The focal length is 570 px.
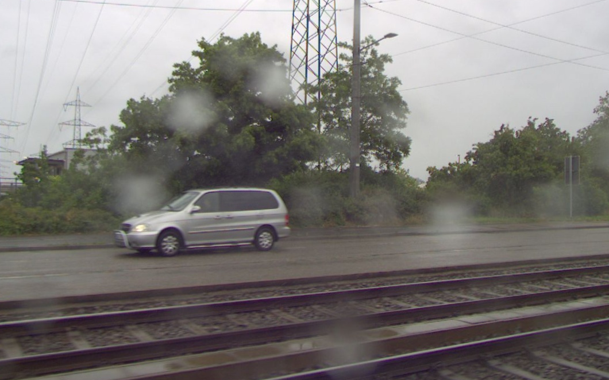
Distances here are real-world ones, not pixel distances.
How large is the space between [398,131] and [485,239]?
11474 mm

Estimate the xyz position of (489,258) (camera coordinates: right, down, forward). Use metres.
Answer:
(3.80, 1.36, 11.95)

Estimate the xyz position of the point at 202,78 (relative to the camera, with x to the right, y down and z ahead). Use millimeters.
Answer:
(-4149, -4347, 22614)

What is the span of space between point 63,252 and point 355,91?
17.1 metres

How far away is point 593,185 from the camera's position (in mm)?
43487

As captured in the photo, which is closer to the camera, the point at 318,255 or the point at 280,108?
the point at 318,255

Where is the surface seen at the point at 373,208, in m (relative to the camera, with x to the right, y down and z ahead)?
(3.28, 0.86, 27.40)

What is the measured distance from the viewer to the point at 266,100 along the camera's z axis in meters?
22.5

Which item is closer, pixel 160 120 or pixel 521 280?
pixel 521 280

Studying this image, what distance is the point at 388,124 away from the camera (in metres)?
30.8

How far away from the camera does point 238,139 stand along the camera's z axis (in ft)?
68.6

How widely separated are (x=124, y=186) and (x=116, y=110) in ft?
10.2

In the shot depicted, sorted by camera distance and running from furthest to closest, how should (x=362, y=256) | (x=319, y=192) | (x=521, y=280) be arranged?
(x=319, y=192) > (x=362, y=256) > (x=521, y=280)

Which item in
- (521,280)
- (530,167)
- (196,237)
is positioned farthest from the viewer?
(530,167)

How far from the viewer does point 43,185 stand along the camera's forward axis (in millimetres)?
28071

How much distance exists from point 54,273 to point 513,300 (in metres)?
7.62

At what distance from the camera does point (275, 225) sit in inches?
635

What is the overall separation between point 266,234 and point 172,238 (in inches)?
111

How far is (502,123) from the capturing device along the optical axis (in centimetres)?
3673

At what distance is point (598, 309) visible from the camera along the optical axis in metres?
7.84

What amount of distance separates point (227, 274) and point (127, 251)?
199 inches

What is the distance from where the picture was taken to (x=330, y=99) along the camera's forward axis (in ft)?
100

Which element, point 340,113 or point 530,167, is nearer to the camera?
point 340,113
